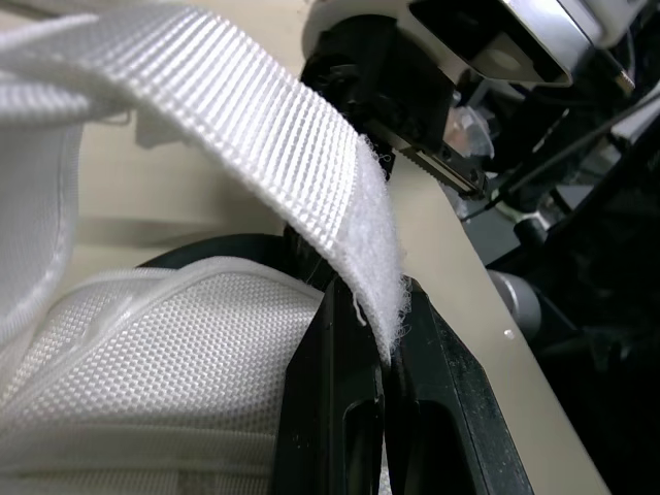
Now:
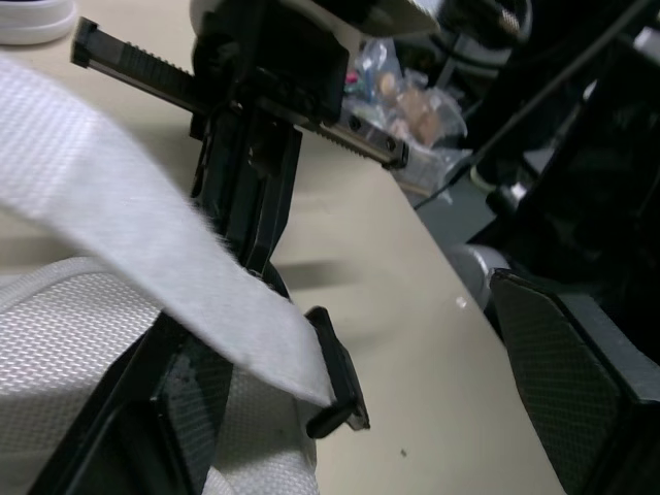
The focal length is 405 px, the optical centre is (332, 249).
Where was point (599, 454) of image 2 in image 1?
on the gripper
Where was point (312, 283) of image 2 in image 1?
hidden
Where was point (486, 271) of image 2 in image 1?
[516, 302]
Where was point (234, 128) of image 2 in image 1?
hidden
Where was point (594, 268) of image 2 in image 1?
[619, 311]
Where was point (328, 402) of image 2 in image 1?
hidden
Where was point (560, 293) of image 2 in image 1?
on the gripper
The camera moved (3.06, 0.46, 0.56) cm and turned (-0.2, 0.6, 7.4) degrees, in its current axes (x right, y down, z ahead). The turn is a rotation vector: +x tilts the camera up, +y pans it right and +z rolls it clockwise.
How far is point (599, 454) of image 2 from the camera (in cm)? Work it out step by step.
Same point in image 1: it moves with the camera, so can't triangulate
Depth by eye ≈ 6.2 cm
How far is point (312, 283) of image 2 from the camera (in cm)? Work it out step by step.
Same point in image 1: hidden, so can't triangulate
Depth by eye ≈ 18.6 cm
